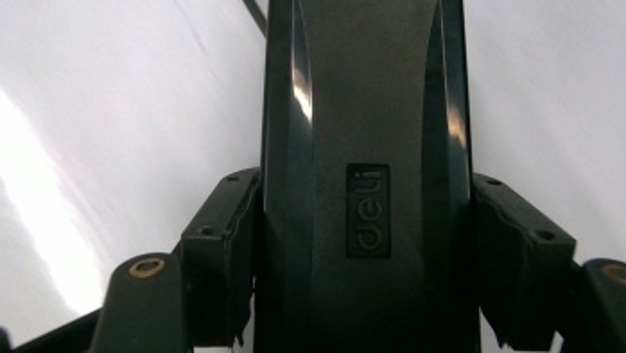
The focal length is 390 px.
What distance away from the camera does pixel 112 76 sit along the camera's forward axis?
0.118 meters

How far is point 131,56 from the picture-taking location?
0.120 metres

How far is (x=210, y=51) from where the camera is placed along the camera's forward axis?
0.405 feet

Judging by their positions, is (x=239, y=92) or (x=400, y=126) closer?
(x=400, y=126)

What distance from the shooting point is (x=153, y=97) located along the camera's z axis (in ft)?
0.389

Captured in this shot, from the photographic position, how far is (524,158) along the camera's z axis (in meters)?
0.135

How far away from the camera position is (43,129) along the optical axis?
0.113 metres

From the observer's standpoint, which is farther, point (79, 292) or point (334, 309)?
point (79, 292)

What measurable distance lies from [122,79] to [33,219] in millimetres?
47

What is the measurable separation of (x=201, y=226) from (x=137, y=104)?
0.226 ft

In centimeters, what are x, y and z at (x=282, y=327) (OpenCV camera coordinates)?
(-0.6, 2.9, 7.7)

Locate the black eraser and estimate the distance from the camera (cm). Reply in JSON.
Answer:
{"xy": [366, 176], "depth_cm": 8.1}

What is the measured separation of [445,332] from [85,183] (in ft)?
0.335

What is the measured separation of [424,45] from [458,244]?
4.4cm

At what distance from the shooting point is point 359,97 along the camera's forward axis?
0.084 meters

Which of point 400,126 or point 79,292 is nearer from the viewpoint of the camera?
point 400,126

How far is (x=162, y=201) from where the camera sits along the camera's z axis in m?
0.114

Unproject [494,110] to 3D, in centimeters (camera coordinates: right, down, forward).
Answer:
(6.4, -2.4, 13.7)
